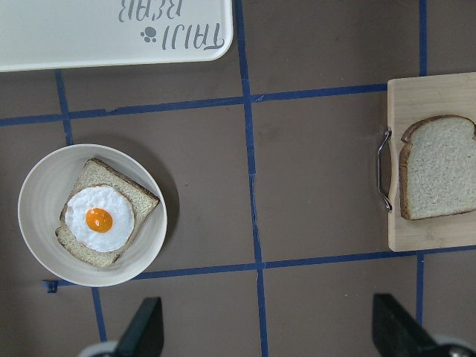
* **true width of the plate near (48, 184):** 19.8 cm.
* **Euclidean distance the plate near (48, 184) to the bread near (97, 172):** 7.5 cm.
